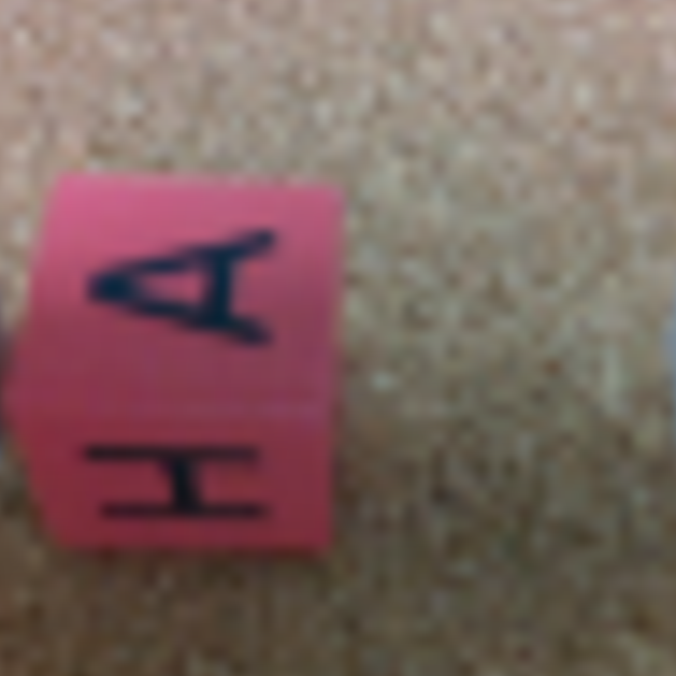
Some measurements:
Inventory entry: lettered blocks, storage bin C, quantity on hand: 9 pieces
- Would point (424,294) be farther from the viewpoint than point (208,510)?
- Yes
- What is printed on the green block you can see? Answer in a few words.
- The block is pinkish-red, not green; it has letters on it.
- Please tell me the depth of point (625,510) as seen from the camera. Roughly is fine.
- Approximately 19 cm
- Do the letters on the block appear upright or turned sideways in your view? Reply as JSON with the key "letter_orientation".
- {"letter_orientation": "sideways"}
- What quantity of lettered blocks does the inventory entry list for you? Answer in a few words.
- 9 pieces
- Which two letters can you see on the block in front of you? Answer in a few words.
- A and H
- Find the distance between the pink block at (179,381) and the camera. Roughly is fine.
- Approximately 15 cm
